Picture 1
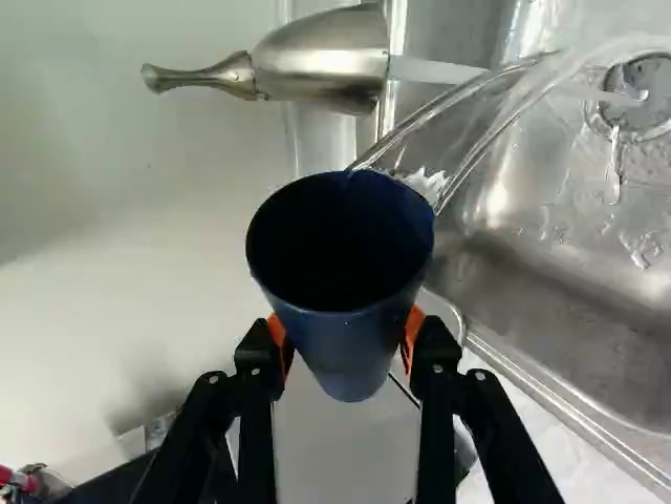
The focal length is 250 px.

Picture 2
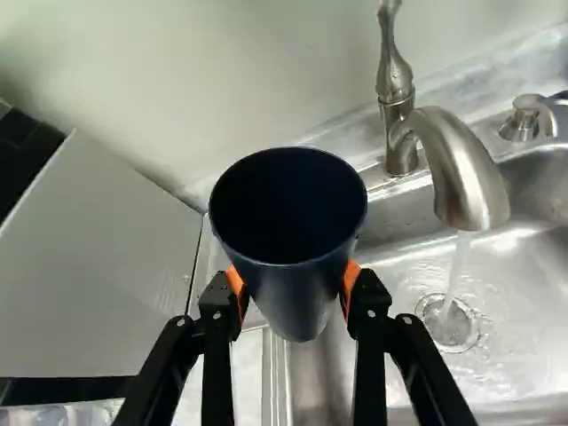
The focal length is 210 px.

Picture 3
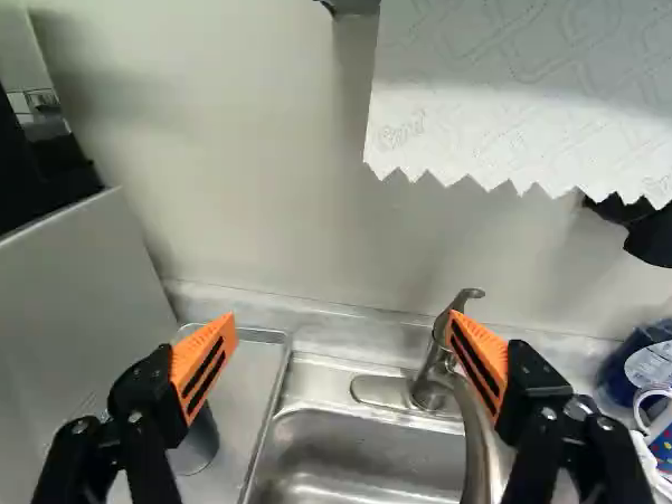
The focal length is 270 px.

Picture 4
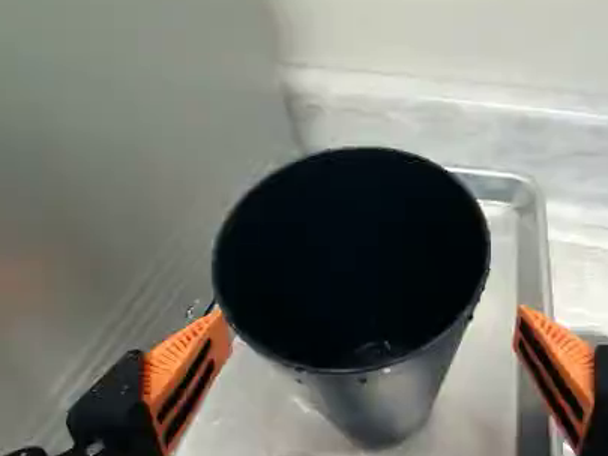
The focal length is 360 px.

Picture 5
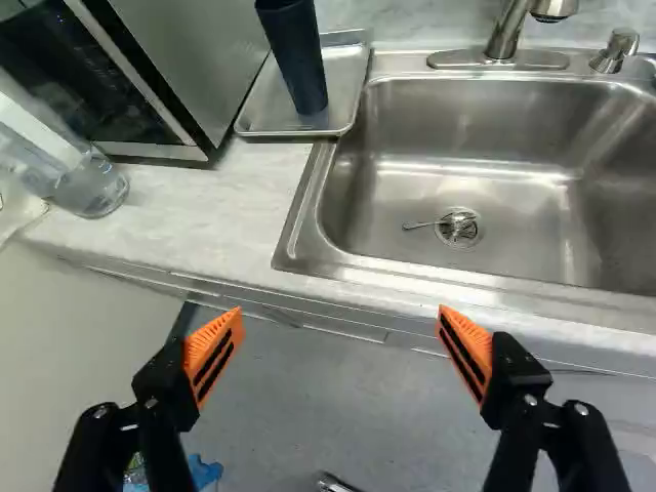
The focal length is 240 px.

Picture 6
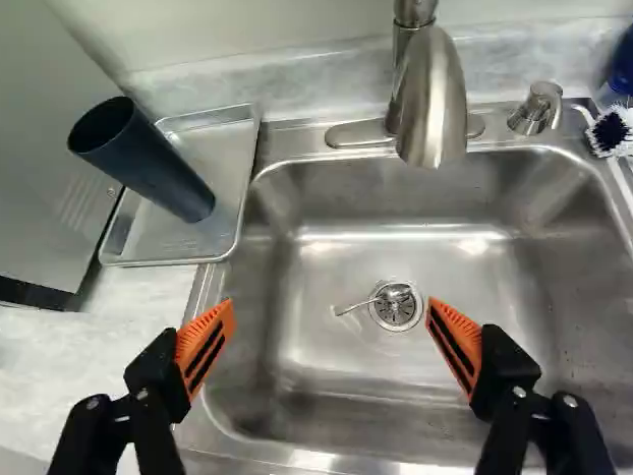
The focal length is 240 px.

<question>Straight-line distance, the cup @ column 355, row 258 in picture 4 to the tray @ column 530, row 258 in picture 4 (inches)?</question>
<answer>6.7</answer>
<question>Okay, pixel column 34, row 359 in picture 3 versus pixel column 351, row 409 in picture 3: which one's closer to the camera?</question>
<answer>pixel column 34, row 359 in picture 3</answer>
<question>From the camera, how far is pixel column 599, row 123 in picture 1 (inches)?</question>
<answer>12.8</answer>
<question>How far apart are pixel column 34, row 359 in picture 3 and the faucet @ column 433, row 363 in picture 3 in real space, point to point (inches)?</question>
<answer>19.2</answer>
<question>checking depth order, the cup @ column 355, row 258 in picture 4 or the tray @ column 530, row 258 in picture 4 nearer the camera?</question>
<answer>cup</answer>
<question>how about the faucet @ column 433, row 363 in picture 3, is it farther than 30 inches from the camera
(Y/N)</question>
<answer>N</answer>
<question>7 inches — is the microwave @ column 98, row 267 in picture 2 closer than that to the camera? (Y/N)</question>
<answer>N</answer>
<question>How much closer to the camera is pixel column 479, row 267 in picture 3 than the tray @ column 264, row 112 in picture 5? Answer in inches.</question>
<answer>3.3</answer>
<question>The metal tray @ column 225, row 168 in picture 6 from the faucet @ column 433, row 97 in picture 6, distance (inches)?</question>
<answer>15.0</answer>
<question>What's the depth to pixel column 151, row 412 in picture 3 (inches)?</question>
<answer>4.1</answer>
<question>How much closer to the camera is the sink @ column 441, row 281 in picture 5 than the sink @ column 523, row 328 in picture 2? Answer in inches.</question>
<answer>2.4</answer>
